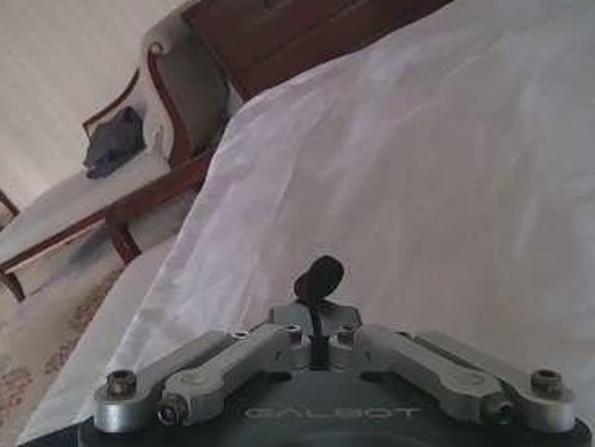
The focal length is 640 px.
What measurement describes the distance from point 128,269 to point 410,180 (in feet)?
3.913

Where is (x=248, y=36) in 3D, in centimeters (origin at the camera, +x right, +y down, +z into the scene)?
(-23.8, -92.2, 305.4)

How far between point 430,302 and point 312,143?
58.3 cm

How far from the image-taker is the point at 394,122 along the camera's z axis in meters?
1.007

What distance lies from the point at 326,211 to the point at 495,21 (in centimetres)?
53.4

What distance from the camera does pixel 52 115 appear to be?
4.044 meters

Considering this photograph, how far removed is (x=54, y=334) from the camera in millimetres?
3095

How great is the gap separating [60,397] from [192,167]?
0.713 m

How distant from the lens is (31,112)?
4053 mm

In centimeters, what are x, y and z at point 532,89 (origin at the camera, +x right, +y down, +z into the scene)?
(30.8, -17.6, 82.6)

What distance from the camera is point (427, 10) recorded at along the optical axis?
2.848 meters

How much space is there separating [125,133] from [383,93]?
2.534m

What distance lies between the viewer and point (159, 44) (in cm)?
287.8

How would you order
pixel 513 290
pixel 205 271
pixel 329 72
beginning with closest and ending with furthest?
pixel 513 290 → pixel 205 271 → pixel 329 72

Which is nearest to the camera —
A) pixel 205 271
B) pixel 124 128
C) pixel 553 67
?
pixel 553 67

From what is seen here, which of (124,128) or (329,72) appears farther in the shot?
(124,128)

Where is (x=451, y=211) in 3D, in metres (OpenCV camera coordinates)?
(0.173, -0.015, 0.718)

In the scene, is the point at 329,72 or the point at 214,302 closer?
the point at 214,302

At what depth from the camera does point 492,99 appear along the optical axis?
87.9 cm

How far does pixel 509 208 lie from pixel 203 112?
9.186 ft

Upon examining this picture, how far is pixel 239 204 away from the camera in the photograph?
111.8 cm

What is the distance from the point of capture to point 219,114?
11.514 ft

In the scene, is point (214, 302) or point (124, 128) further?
point (124, 128)
